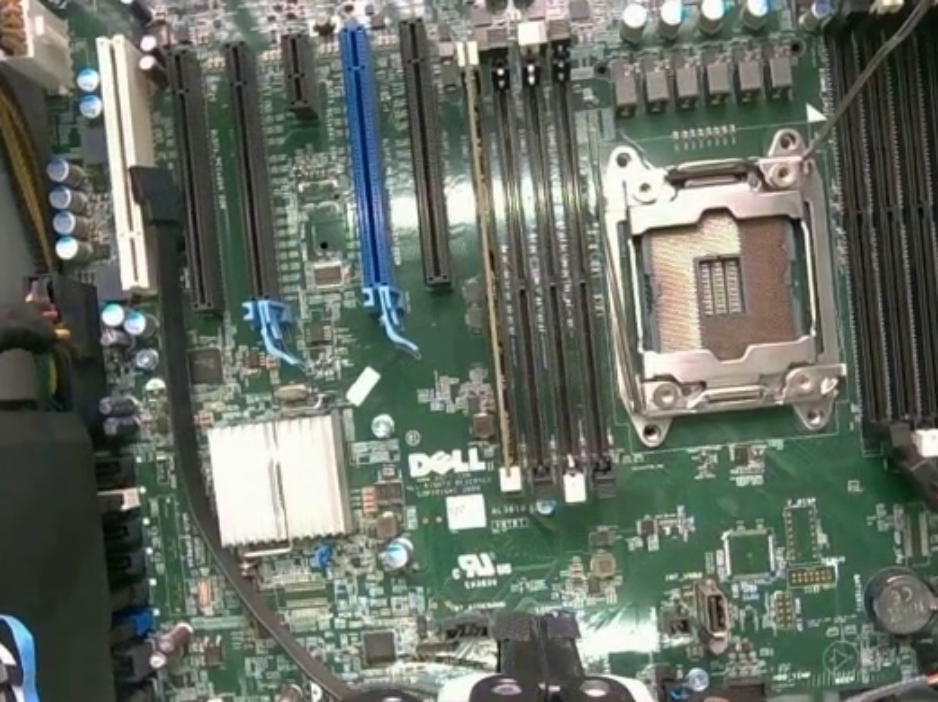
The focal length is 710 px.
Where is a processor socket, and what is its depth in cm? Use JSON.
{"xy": [724, 323], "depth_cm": 24.2}
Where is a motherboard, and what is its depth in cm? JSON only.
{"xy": [551, 332], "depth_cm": 24.3}
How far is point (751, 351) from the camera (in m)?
0.239
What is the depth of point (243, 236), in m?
0.246
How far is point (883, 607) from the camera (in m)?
0.239
